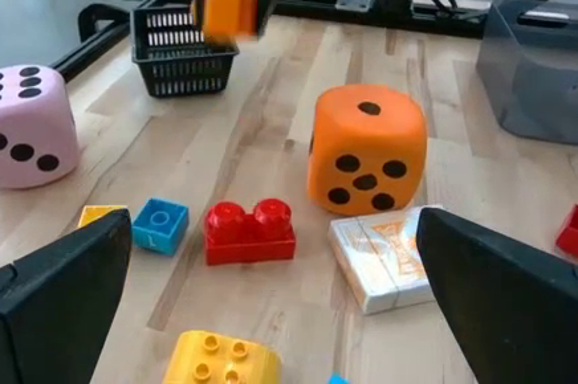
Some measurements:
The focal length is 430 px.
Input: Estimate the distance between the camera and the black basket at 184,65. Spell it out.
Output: forty-five centimetres
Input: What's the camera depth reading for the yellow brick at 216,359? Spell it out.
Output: twenty-three centimetres
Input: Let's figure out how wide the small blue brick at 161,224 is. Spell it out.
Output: four centimetres
